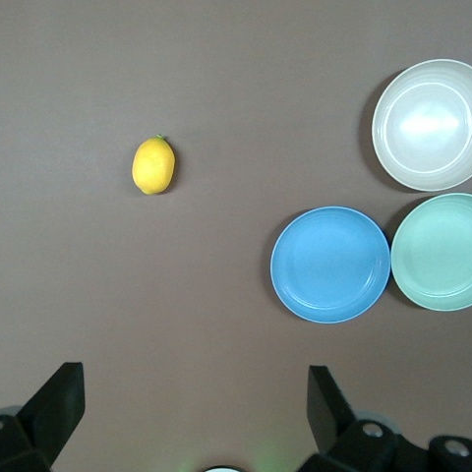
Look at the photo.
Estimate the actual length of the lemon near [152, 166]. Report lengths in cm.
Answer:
9.2 cm.
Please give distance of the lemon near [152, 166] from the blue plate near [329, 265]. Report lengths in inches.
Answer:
13.1 in.
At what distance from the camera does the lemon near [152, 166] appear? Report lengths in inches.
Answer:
22.5 in.
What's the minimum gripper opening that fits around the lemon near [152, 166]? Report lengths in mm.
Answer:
59 mm.
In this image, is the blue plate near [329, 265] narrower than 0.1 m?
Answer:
No.
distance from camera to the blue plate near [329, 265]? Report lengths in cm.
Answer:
64.4 cm.
